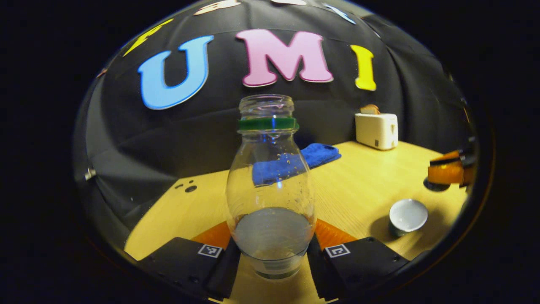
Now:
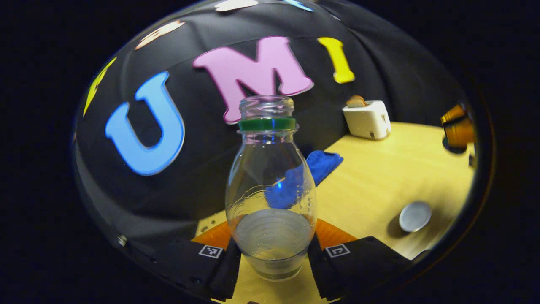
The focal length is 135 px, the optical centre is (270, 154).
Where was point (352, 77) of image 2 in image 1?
[373, 87]
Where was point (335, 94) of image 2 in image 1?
[351, 96]
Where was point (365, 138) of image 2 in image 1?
[369, 146]
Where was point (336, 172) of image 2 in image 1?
[332, 165]
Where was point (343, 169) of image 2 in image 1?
[340, 165]
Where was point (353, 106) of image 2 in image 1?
[366, 113]
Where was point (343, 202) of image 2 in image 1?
[330, 187]
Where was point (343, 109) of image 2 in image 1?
[356, 114]
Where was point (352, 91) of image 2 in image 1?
[370, 100]
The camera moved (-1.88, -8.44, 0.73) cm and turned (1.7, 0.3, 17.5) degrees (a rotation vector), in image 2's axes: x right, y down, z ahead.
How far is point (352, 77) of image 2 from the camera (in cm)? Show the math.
Match in image 1: (373, 87)
Lens distortion: too large to triangulate
Depth by eye ≈ 46.7 cm
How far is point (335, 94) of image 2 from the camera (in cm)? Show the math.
Match in image 1: (351, 96)
Lens distortion: too large to triangulate
Depth by eye ≈ 48.1 cm
